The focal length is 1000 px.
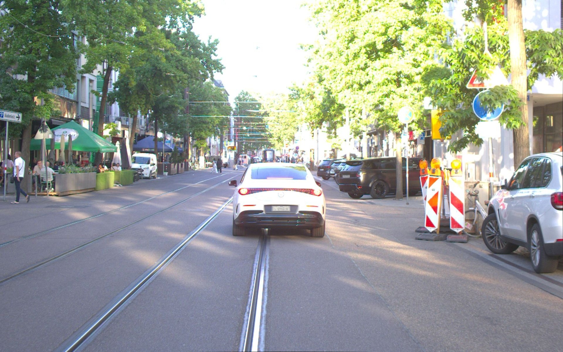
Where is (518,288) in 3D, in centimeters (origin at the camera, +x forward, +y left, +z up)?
(1262, -300, -144)

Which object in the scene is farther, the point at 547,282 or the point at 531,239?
the point at 531,239

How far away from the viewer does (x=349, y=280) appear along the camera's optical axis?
12.9 metres

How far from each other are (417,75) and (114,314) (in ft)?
110

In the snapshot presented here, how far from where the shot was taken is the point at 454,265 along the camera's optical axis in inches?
604

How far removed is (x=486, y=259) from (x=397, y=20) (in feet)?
79.3

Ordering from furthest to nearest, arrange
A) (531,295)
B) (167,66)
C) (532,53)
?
(167,66) > (532,53) > (531,295)

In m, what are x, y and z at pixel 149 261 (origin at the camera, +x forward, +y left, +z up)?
(14.88, 1.93, -1.31)

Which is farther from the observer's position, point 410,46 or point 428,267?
point 410,46

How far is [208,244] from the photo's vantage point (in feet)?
58.6

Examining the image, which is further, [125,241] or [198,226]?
[198,226]

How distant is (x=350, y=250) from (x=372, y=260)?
1.94 meters

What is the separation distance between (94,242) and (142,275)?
5.33 m

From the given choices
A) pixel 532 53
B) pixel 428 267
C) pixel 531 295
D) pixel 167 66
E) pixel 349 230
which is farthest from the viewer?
pixel 167 66

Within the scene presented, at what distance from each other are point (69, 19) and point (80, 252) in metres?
25.6

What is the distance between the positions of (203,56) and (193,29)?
15.3 feet

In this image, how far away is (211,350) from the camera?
8052 mm

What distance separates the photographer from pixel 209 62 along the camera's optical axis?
221 feet

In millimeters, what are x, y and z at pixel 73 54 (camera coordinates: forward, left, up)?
(39843, 8161, 4636)

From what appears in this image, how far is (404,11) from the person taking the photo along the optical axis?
3981cm

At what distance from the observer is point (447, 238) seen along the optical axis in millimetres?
20190

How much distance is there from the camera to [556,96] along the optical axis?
39.4 m

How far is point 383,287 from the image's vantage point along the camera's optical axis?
482 inches
